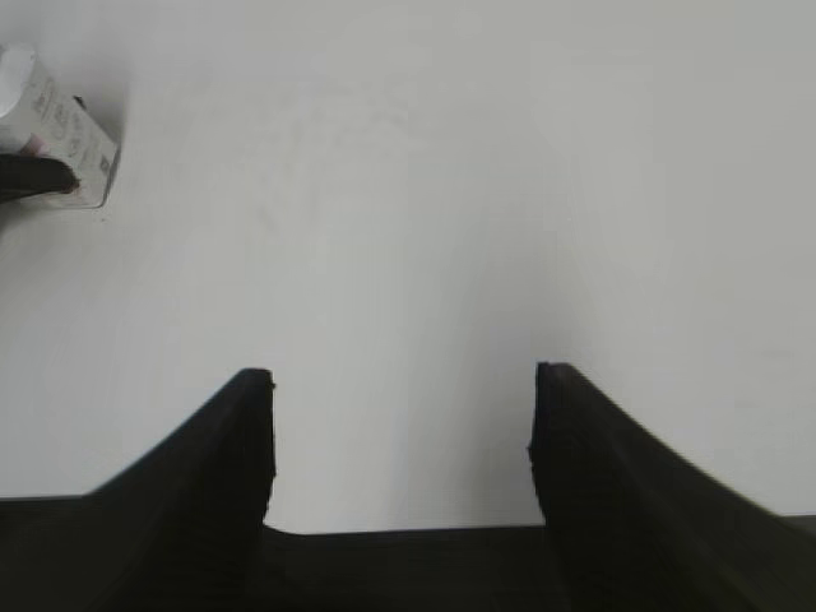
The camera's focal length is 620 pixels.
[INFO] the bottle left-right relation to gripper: left
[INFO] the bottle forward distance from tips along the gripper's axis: 28cm
